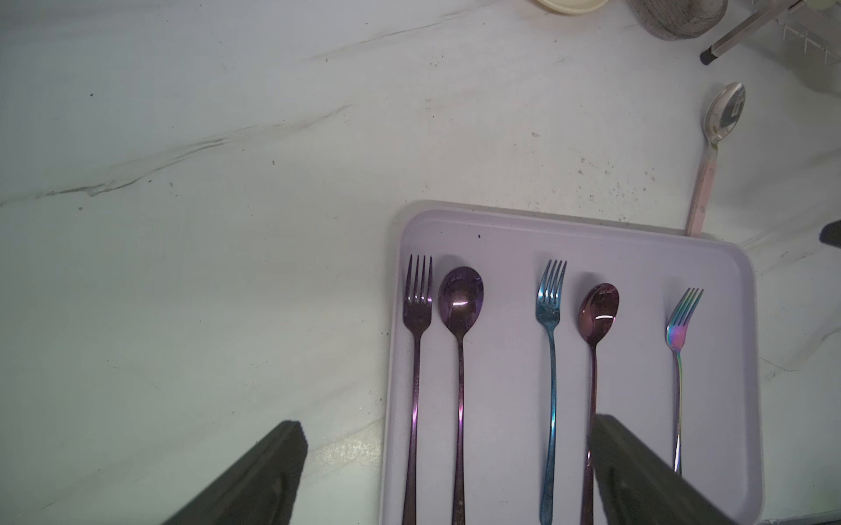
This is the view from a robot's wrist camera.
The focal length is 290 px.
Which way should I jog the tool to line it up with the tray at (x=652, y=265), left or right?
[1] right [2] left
1
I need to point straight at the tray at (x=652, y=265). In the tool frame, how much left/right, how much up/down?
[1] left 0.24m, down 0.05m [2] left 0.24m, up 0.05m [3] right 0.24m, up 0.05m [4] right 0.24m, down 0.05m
4
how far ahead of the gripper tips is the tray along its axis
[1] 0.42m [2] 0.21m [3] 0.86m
2
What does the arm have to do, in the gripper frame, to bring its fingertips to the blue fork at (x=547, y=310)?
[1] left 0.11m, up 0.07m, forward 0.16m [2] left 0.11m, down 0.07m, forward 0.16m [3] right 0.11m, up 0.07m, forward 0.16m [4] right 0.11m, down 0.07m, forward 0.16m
4
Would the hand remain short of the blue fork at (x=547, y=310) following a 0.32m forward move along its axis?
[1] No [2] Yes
1
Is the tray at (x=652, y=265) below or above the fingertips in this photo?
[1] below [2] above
2
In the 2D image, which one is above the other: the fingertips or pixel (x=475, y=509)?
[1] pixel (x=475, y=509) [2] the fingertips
2
